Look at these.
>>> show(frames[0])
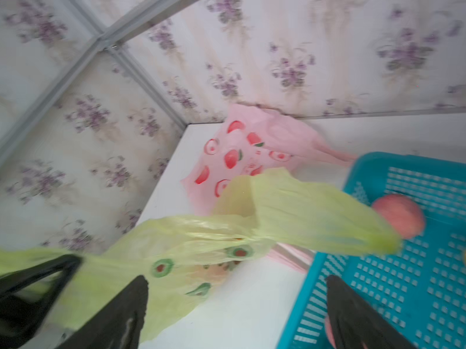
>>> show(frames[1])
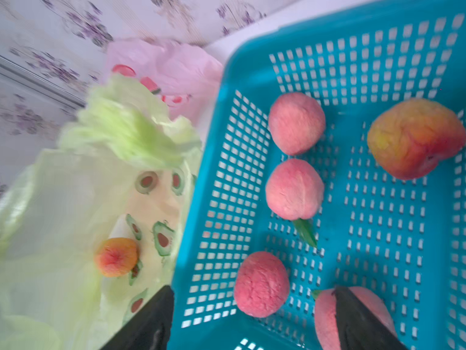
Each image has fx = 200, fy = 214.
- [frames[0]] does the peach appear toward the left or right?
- Right.
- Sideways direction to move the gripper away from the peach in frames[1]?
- Right.
